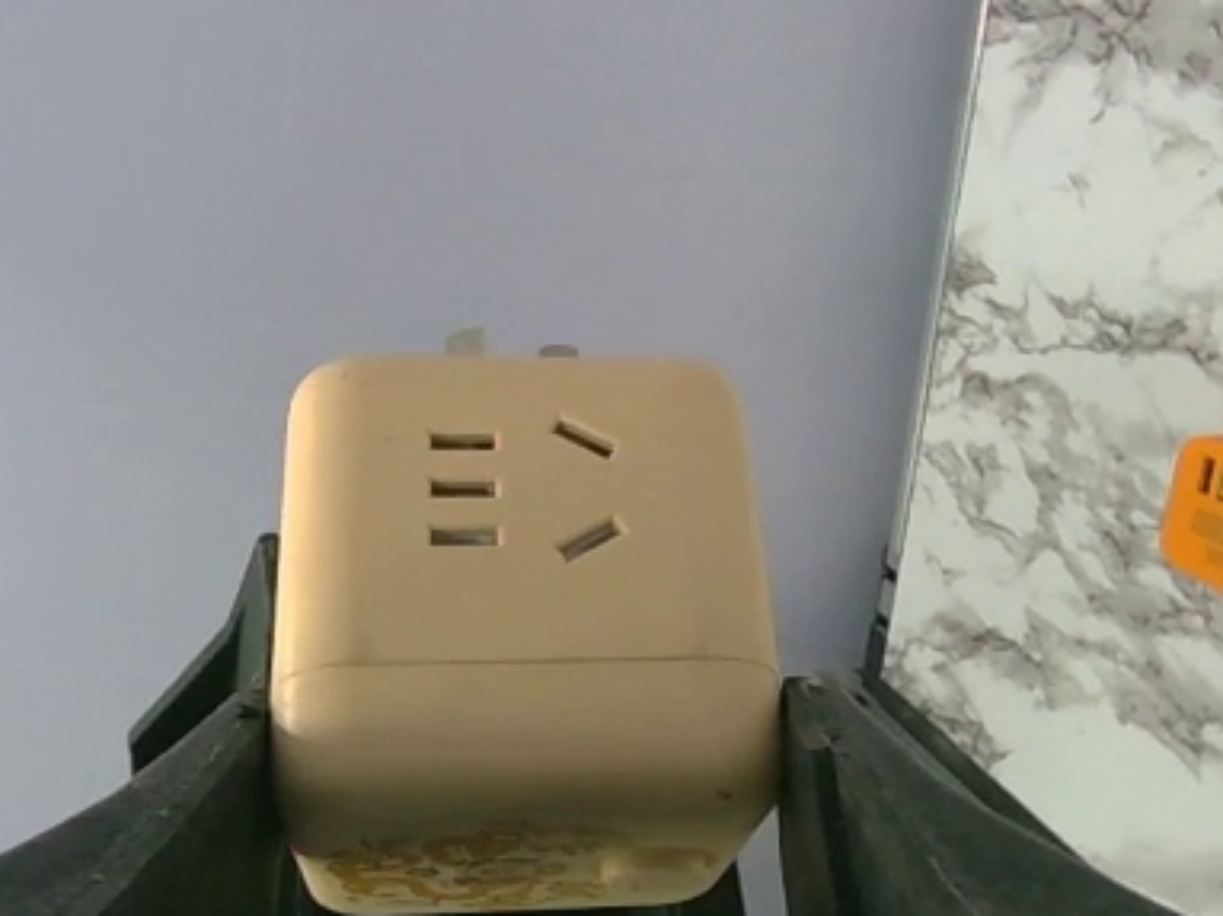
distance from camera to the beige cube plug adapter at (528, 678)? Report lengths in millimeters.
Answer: 129
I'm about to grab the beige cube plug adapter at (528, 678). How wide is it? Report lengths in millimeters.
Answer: 52
